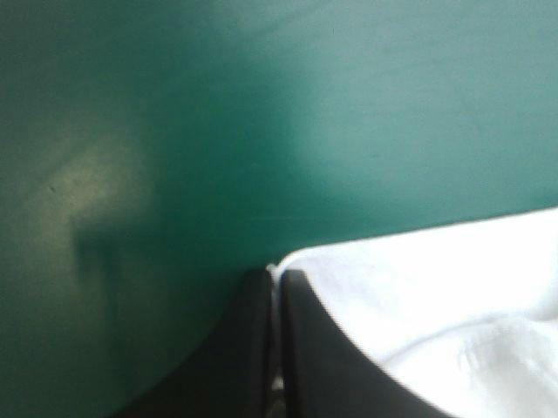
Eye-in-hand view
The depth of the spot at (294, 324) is 88 millimetres.
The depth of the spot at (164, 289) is 115 millimetres.
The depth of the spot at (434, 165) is 110 millimetres.
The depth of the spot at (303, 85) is 103 millimetres.
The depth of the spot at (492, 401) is 123 millimetres.
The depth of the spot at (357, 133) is 107 millimetres.
